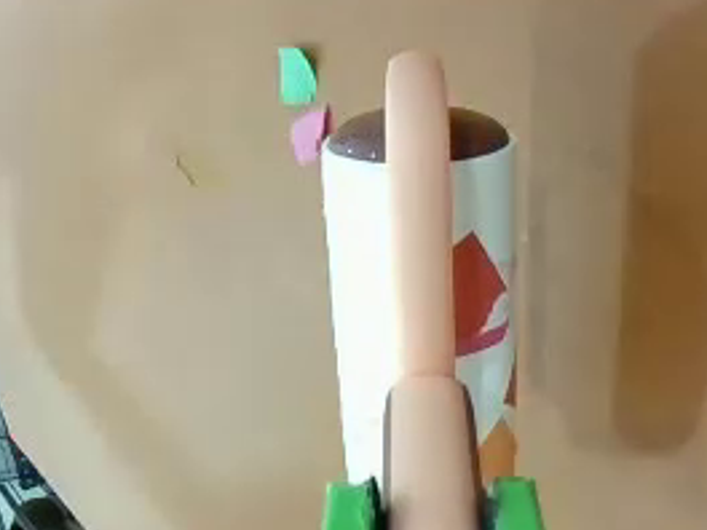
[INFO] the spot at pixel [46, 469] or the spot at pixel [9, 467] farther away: spot at pixel [9, 467]
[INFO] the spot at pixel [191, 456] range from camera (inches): 21.7
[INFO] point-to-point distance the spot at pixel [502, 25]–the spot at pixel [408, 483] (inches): 5.5
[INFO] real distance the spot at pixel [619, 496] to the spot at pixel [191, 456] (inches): 13.3
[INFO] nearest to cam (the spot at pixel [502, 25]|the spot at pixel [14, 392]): spot at pixel [502, 25]
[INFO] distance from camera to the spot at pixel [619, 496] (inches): 10.3
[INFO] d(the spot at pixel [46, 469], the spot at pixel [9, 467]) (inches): 45.9
